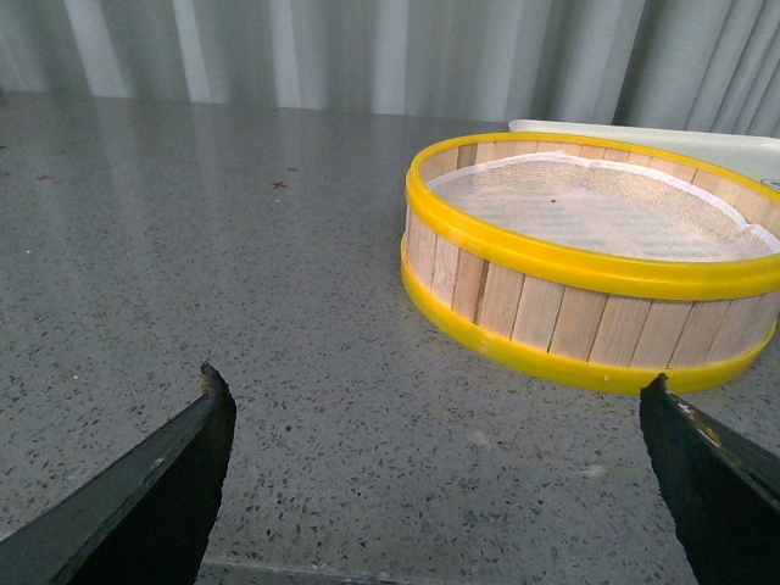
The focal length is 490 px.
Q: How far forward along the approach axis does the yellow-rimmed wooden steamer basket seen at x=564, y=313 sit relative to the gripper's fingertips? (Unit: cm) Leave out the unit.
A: 9.9
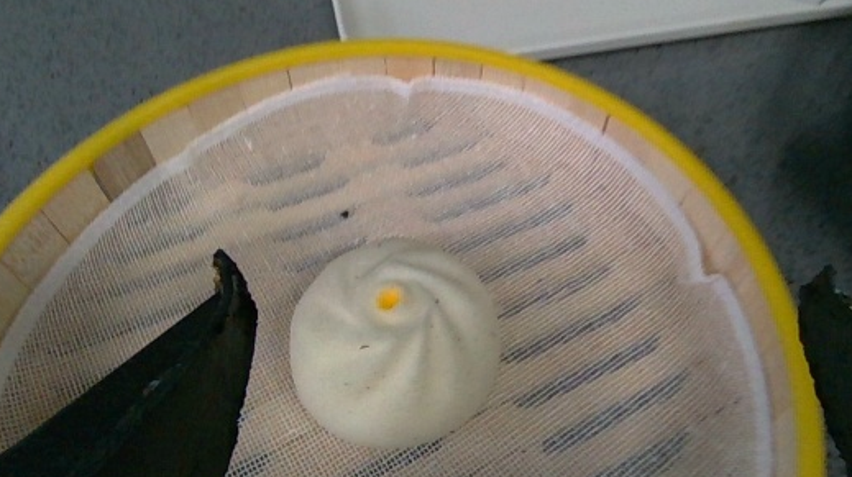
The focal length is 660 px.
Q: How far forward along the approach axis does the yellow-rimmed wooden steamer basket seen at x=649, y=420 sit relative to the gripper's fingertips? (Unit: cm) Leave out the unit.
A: 4.3
